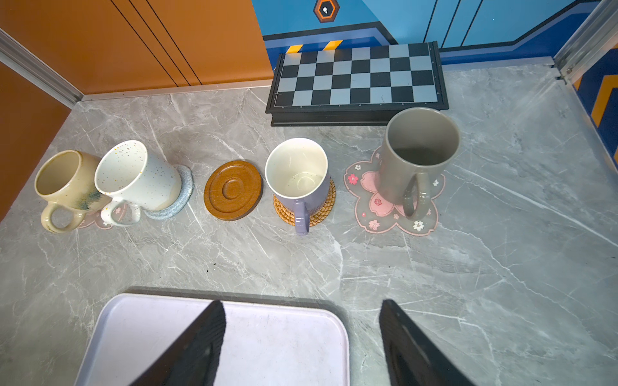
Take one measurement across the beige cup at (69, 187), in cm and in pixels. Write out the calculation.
True span ≈ 12.5 cm
Edges: (60, 152), (79, 223)
Span in pixels = √((79 - 60)² + (223 - 152)²) = 73 px
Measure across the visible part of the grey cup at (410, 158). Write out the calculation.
True span ≈ 7.0 cm
Edges: (382, 145), (440, 173)
Span in pixels = √((440 - 382)² + (173 - 145)²) = 64 px
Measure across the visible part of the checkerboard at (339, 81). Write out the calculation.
True span ≈ 31.3 cm
Edges: (272, 85), (443, 75)
Span in pixels = √((443 - 272)² + (85 - 75)²) = 171 px
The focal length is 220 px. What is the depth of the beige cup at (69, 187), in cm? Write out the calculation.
Depth = focal length · true span / span in pixels = 220 · 12.5 / 73 = 37.7 cm
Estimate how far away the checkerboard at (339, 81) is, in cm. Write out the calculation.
Depth = focal length · true span / span in pixels = 220 · 31.3 / 171 = 40.3 cm
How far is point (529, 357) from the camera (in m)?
0.246
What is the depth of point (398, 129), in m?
0.285
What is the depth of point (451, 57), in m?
0.448
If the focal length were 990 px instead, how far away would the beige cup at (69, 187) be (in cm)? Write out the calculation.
Depth = focal length · true span / span in pixels = 990 · 12.5 / 73 = 169.5 cm
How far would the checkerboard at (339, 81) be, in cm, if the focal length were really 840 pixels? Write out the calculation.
Depth = focal length · true span / span in pixels = 840 · 31.3 / 171 = 153.8 cm
